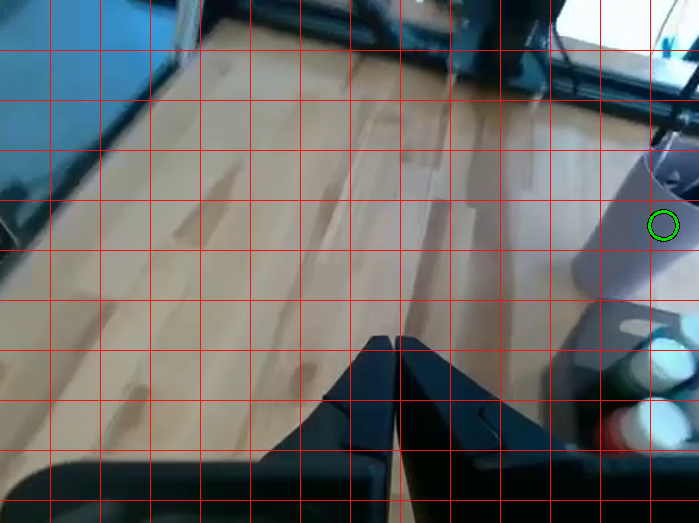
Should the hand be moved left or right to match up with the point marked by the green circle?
Right
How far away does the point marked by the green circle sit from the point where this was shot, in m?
0.348 m
